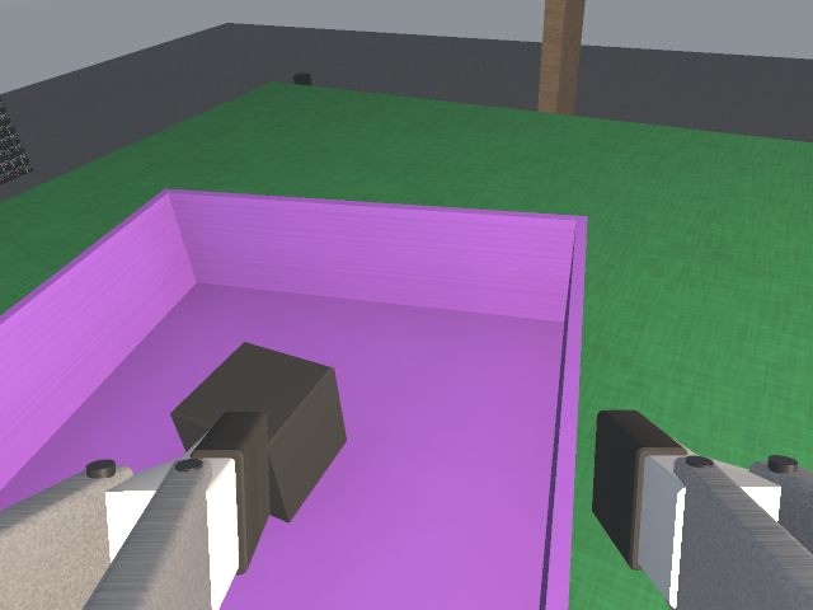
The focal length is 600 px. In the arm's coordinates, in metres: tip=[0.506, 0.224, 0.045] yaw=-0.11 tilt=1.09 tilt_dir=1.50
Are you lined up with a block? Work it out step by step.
Block: at (288, 409)
Spot straight below the gripper: below the image
Offset right in the image ≈ -0.050 m
Offset up in the image ≈ 0.065 m
Image right, in the arm's axes = (cos(yaw), sin(yaw)) = (cos(-0.11), sin(-0.11)) = (0.994, -0.110)
Image up, in the arm's axes = (-sin(yaw), cos(yaw)) = (0.110, 0.994)
Move = offset right × image right + offset up × image up = -0.050 × (0.994, -0.110) + 0.065 × (0.110, 0.994) = (-0.043, 0.070) m
Target = tip + move = (0.506, 0.224) + (-0.043, 0.070) = (0.463, 0.294) m
Length of the move = √((-0.043)² + 0.070²) = 0.082 m
Lined up (within 0.02 m)? 0.082 ≥ 0.02, so no
